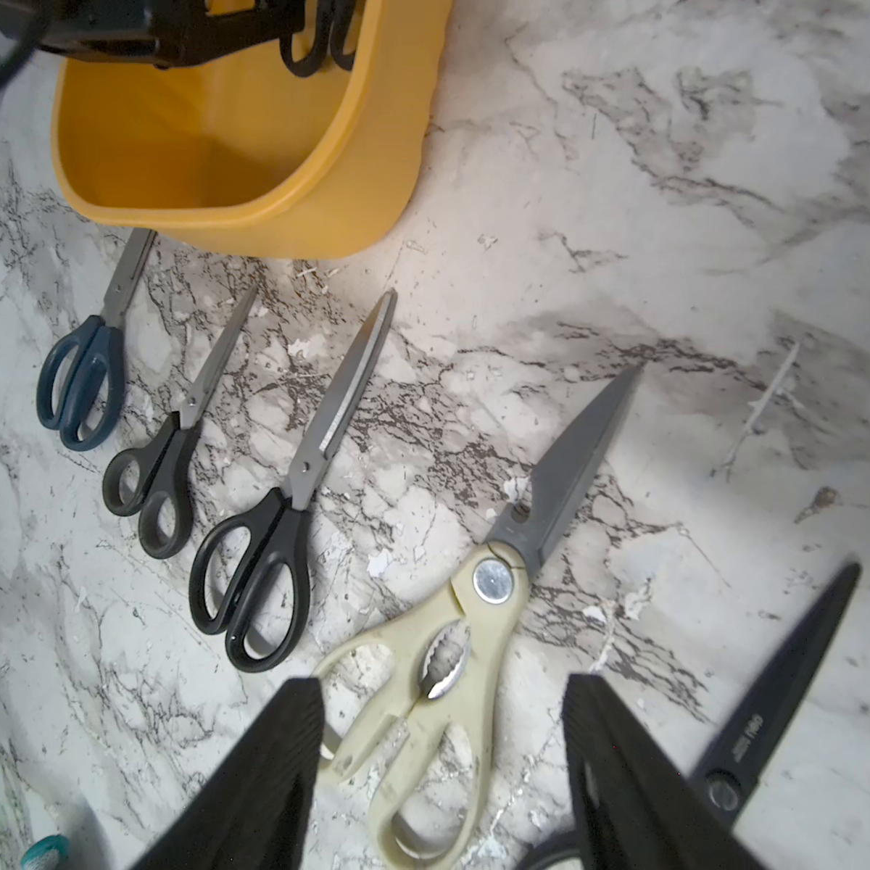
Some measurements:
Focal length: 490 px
* **the blue-handled scissors at (93, 346) above/below tool axis (wrist cam):** Up 0.007 m
* **shift to point the gripper at the black-bladed scissors at (736, 756):** Right 0.092 m, then down 0.057 m
* **the small black-handled scissors at (277, 520) sideways distance from gripper:** Left 0.066 m
* **the black-bladed scissors at (736, 756) forward separation from the fingertips along the approach axis:** 0.027 m
* **the blue-handled scissors at (93, 346) side relative to gripper (left/right):** Left
* **the small black-handled scissors at (277, 520) ahead of fingertips along the tool axis:** 0.114 m
